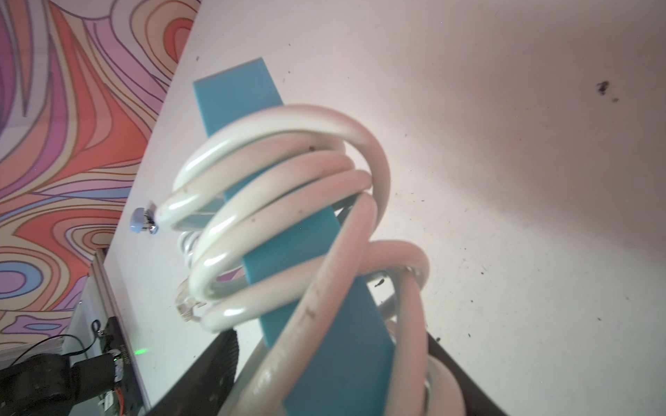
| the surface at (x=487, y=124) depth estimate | 20.1 cm |
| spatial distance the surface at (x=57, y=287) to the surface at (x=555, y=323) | 93.1 cm |
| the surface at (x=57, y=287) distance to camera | 55.1 cm |
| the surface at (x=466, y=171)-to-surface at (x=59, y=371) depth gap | 16.1 cm |
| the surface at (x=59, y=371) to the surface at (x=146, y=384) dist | 13.2 cm |
